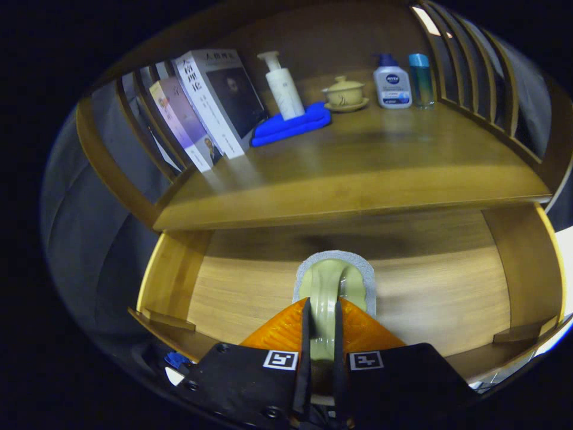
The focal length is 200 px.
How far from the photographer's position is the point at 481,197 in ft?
0.311

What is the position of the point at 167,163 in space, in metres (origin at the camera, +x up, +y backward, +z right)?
(0.111, -0.312, -0.235)

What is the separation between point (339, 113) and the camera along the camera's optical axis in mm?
309

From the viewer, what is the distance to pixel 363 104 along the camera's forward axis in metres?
0.281

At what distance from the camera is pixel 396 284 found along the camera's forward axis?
0.585 feet

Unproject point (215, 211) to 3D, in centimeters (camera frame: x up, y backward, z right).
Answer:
(0.6, -22.4, -8.6)

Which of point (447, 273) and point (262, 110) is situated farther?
point (262, 110)

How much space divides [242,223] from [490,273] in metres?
0.288

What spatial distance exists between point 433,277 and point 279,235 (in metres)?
0.230

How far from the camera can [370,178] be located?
15.9 cm

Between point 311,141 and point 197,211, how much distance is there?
189mm

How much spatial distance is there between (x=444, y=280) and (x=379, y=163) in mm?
164

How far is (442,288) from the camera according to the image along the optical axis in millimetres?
146

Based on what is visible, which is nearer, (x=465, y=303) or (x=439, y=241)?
(x=465, y=303)

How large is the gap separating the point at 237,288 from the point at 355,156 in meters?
0.263

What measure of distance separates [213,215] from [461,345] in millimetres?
322

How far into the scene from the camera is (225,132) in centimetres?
28.3

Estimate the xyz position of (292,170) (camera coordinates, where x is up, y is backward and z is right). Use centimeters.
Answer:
(5.8, -21.8, 0.5)

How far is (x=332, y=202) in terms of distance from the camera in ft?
0.514

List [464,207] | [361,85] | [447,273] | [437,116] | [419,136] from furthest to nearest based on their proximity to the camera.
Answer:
[361,85], [437,116], [419,136], [447,273], [464,207]

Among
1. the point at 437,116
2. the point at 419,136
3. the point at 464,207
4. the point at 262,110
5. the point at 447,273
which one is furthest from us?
the point at 262,110

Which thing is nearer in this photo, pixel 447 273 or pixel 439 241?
pixel 447 273

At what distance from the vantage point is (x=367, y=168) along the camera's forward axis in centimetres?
17.0
